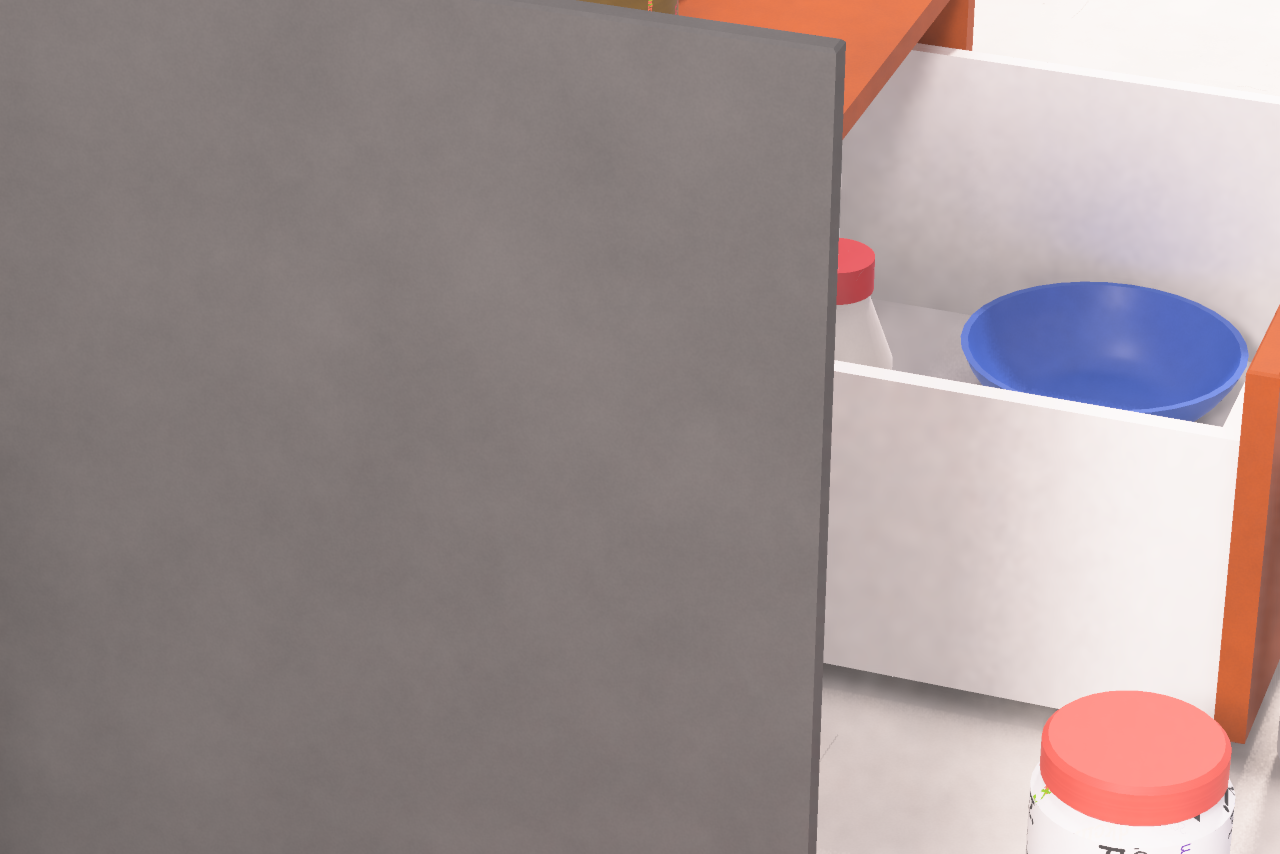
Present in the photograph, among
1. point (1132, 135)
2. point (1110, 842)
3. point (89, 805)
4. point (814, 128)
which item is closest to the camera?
point (814, 128)

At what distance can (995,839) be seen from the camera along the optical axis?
1393mm

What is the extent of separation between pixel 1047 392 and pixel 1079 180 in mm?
94

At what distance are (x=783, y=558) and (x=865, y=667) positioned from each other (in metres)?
0.466

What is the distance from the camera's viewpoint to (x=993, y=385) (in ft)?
5.249

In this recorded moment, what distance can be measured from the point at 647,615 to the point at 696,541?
1.11 inches

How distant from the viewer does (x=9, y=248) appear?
104.7 centimetres

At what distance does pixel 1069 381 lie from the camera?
165.8 centimetres

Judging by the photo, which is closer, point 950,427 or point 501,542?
point 501,542

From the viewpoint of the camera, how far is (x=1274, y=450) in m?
1.369

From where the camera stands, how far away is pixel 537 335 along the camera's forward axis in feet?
3.291

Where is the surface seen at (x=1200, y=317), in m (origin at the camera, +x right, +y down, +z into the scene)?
(0.235, -0.046, 1.658)

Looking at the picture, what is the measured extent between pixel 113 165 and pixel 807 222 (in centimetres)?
18.9

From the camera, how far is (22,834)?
3.744 feet

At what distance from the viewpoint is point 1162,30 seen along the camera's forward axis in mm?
2038

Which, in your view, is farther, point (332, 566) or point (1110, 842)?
point (1110, 842)

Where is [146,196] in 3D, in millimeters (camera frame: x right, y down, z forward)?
(-128, -60, 1025)
